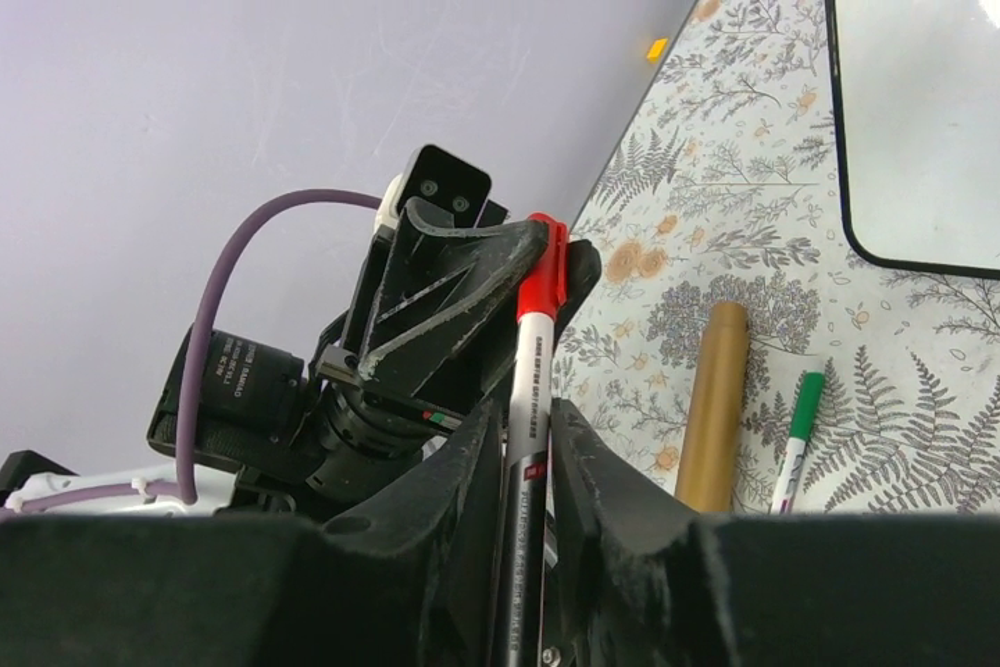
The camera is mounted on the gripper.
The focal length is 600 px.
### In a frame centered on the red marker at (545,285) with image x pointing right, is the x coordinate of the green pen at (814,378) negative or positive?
positive

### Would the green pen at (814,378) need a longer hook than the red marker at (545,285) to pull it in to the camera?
yes

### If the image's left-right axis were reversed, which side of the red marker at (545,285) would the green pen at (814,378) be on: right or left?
left

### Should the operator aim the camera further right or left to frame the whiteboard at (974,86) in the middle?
right

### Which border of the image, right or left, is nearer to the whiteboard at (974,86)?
right

